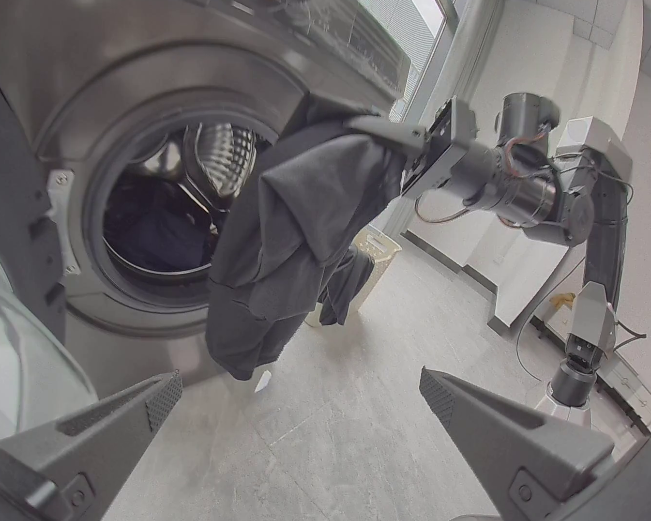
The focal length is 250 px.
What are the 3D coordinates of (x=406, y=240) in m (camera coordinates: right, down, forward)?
(0.836, -0.195, 2.548)

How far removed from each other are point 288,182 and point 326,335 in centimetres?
84.8

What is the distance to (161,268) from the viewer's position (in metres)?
0.42

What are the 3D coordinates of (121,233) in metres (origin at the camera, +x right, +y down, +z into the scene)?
(-0.392, -0.050, 0.391)

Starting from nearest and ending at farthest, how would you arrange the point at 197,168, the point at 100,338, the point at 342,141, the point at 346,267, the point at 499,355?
the point at 342,141 < the point at 100,338 < the point at 197,168 < the point at 346,267 < the point at 499,355

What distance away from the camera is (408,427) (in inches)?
28.26

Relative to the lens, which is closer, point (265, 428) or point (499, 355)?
point (265, 428)

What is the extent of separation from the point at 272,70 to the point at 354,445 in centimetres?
82.1

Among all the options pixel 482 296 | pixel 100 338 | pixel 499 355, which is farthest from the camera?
pixel 482 296

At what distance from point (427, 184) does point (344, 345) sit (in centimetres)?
81.7

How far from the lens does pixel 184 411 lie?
0.48 m

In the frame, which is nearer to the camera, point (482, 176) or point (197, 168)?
point (482, 176)

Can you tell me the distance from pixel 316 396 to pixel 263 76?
0.76 meters

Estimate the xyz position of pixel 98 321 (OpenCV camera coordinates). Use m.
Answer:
(-0.319, 0.093, 0.268)

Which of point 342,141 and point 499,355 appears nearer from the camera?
point 342,141

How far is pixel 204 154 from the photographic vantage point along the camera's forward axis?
1.698 ft

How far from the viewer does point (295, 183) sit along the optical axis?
0.16 meters

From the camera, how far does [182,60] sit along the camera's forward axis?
17.6cm

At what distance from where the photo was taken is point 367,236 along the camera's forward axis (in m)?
1.12

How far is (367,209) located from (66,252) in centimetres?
32.2

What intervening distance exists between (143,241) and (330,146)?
16.81 inches

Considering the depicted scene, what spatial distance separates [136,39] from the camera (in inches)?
5.23

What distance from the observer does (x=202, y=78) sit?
20.3 centimetres
